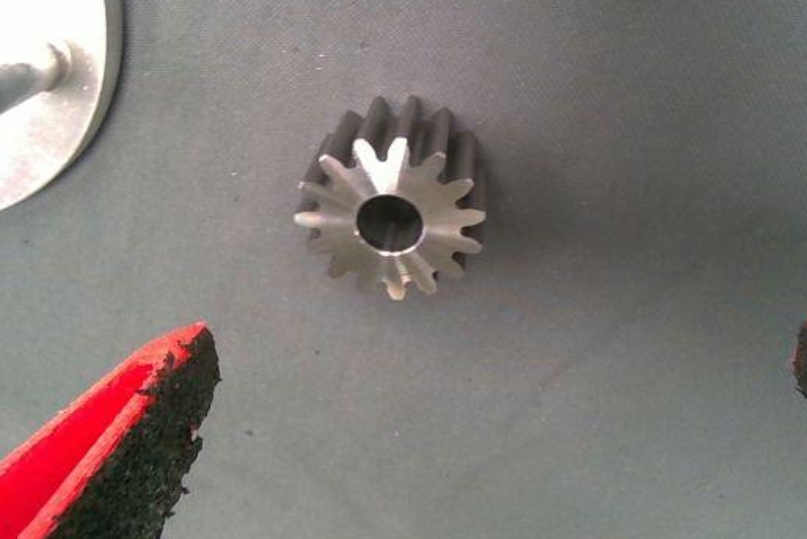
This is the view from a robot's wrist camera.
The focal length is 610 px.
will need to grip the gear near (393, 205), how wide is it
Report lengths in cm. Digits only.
3.9
